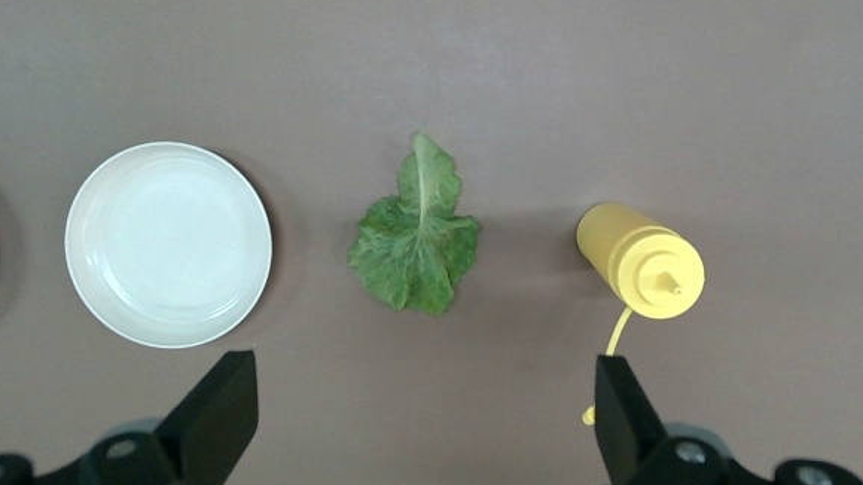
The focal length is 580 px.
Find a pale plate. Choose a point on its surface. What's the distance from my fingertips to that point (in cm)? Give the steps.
Where the fingertips would meet: pixel (431, 369), depth: about 16.4 cm
Pale plate: pixel (165, 225), depth: about 56.2 cm
Ahead = object depth - fingertip depth = 56.2 - 16.4 = 39.8 cm
Right of the fingertips: about -28.7 cm
Down from the fingertips: about 0.4 cm
Total distance = sqrt(ahead^2 + right^2 + down^2) = sqrt(39.8^2 + (-28.7)^2 + 0.4^2) = 49.1 cm
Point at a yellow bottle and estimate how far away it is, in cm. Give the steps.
Pixel: (649, 265)
Edge pixels: (612, 286), (668, 229)
Span in pixels = sqrt((668 - 612)^2 + (286 - 229)^2) = 80 px
Real span: about 5.7 cm
Depth = focal length * real span / span in pixels = 580 * 5.7 / 80 = 41.3 cm
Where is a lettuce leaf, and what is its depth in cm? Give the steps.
Pixel: (411, 255)
Edge pixels: (380, 300), (459, 179)
Span in pixels = sqrt((459 - 380)^2 + (300 - 179)^2) = 145 px
Real span: about 14.0 cm
Depth = focal length * real span / span in pixels = 580 * 14.0 / 145 = 56.0 cm
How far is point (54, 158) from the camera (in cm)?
56.6
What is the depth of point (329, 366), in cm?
57.4
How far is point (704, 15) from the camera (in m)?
0.555
